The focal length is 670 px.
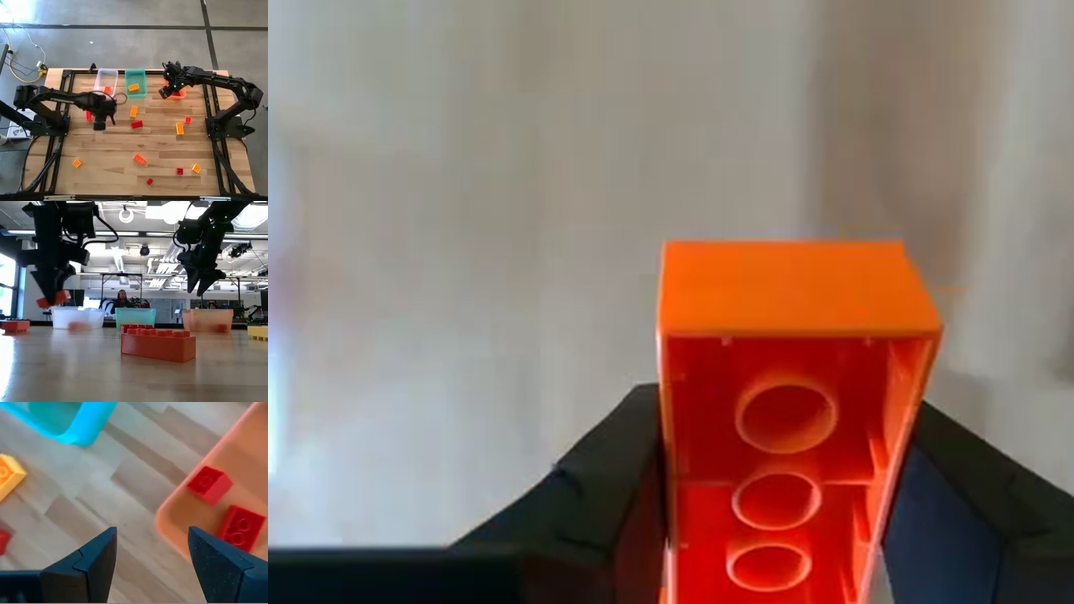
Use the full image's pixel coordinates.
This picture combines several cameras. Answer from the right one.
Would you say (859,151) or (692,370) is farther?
(859,151)

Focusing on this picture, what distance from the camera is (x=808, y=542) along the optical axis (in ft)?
0.315

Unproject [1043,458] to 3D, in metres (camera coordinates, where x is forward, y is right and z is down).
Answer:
(0.166, 0.096, 0.041)

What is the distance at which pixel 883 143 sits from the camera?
15.6 centimetres

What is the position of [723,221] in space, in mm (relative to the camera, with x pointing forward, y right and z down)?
(167, 13, -20)

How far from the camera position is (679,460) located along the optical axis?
0.278 feet

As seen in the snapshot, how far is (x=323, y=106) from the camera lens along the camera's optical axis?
0.588ft

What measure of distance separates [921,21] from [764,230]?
5.9cm

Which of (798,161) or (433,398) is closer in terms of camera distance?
(798,161)

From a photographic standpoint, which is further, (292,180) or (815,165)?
(292,180)

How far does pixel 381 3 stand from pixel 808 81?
107 mm

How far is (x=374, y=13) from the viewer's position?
0.171 metres

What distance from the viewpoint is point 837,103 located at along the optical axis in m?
0.155

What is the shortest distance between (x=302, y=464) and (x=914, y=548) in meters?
0.192

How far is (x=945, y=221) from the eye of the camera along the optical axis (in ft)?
0.515

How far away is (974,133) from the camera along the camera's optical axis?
0.496 ft

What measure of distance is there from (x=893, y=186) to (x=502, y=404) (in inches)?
4.72
